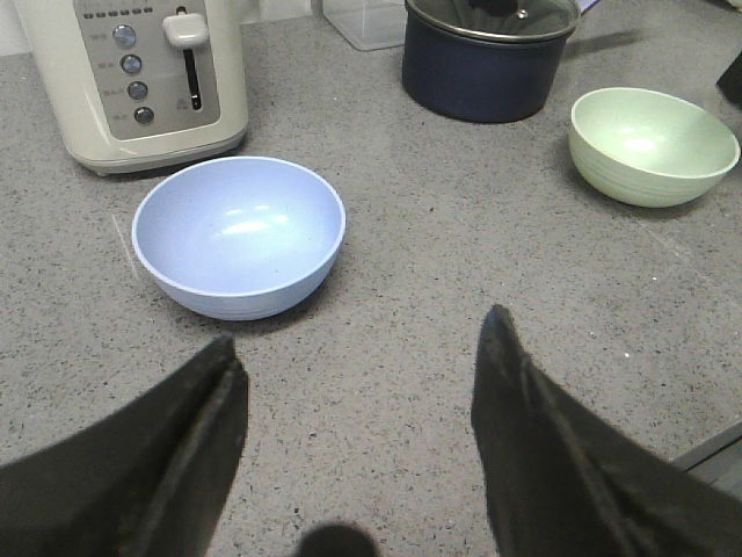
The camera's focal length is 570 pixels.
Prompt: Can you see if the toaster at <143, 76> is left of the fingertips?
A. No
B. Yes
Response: B

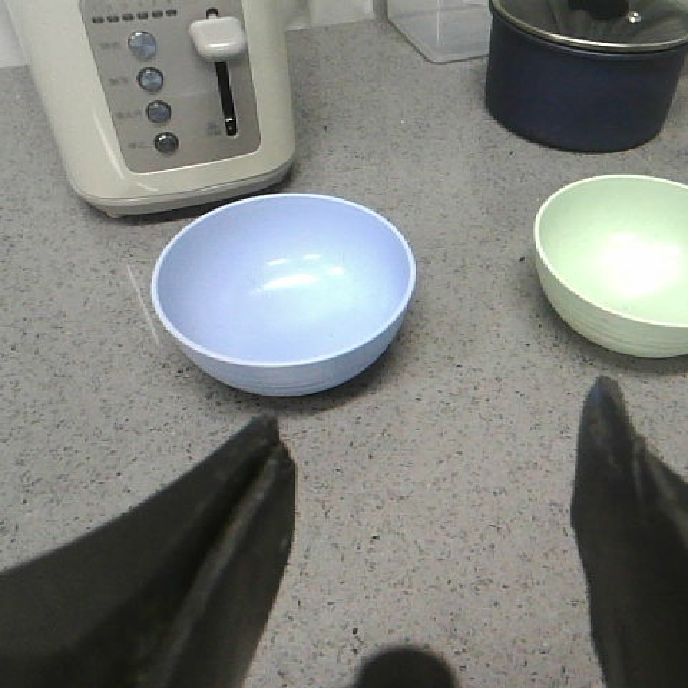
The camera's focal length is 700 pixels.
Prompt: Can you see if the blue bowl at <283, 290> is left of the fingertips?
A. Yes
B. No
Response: A

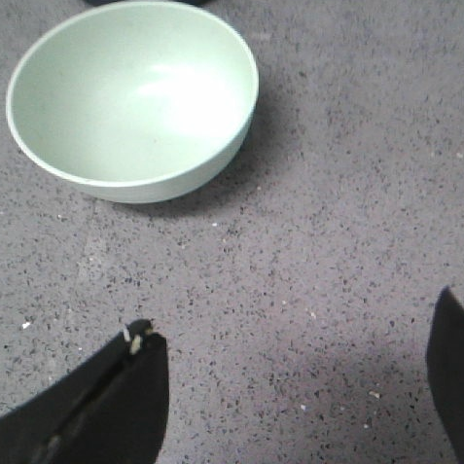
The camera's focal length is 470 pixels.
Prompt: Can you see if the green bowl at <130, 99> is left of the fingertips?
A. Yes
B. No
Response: A

